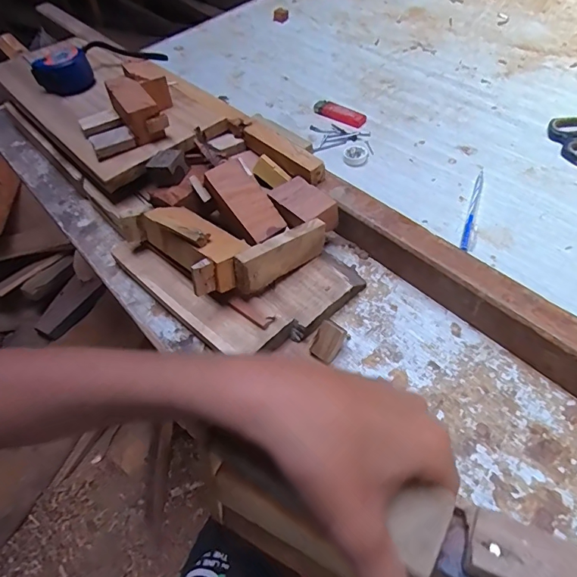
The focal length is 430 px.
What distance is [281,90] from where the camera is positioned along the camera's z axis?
2.289ft

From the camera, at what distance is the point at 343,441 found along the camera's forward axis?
17.3 cm

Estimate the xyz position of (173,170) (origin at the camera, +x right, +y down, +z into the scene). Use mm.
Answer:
(-126, -129, 475)

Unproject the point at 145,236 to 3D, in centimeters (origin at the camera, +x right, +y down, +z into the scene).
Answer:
(-15.3, -5.5, 46.4)

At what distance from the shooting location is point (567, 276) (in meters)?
0.436

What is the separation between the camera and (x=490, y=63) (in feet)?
2.293

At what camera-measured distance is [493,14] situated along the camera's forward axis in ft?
2.656

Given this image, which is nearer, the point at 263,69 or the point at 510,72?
the point at 510,72

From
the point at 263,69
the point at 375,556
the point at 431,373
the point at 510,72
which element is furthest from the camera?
the point at 263,69

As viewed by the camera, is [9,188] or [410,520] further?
[9,188]

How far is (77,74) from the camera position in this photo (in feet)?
1.945

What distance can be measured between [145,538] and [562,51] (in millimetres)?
1263

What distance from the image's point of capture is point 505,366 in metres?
0.382

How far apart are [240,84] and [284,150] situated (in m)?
0.310

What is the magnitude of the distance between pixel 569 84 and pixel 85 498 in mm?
1281

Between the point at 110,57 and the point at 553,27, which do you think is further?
the point at 553,27

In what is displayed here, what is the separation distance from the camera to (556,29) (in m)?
0.755

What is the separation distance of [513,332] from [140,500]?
38.63 inches

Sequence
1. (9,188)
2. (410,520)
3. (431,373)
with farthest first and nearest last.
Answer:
(9,188)
(431,373)
(410,520)

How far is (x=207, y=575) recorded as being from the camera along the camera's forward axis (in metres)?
0.481

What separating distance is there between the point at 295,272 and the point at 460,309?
0.162 meters

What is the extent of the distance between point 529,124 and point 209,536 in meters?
0.676

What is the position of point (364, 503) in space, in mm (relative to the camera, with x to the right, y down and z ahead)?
(29, 83, 168)
